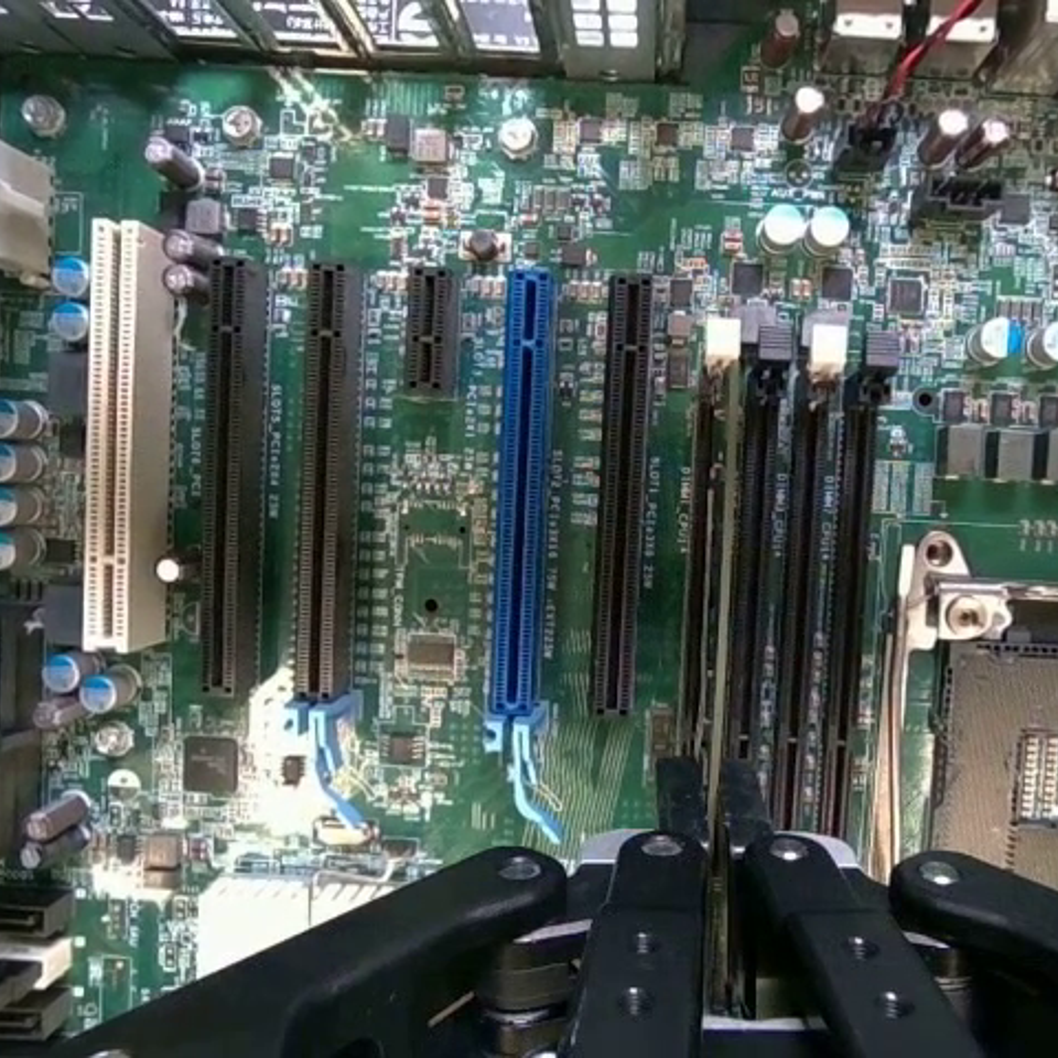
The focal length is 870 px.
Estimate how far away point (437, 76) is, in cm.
17.9
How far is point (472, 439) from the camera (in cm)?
18.3
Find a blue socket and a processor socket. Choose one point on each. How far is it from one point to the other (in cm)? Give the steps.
Blue socket: pixel (527, 486), depth ≈ 17.6 cm
Processor socket: pixel (1056, 759), depth ≈ 18.4 cm
Gap across the image ≈ 12.6 cm
Depth gap = 18.4 - 17.6 = 0.8 cm
Straight-line distance = √(gap across the image² + depth gap²) = √(12.6² + 0.8²) = 12.6 cm
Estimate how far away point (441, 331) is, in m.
0.175
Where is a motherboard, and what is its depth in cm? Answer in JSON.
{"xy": [439, 596], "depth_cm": 18.5}
